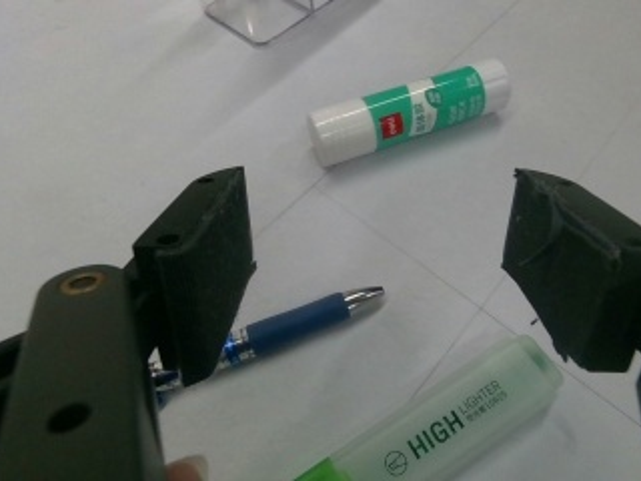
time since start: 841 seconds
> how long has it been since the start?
841 seconds
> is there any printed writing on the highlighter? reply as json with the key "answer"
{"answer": "yes"}
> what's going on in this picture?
a black gripper is open over a white surface with a glue stick, a blue pen and a green highlighter lying on it.
> Depth estimate for the glue stick @ [407, 111], please. Use centimeters. Answer in JSON.
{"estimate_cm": 19.4}
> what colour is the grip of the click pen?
dark blue
